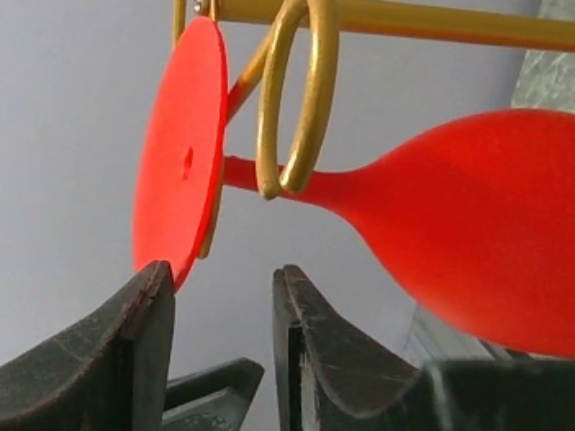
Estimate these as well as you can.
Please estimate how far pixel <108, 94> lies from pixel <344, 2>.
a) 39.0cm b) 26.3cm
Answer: a
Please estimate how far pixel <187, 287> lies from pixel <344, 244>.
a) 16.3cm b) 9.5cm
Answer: a
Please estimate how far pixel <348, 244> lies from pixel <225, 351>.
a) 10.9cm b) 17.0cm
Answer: b
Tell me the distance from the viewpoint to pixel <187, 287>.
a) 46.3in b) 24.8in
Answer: b
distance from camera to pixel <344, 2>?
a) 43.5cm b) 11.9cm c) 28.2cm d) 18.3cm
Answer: d
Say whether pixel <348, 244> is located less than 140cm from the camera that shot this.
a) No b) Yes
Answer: b
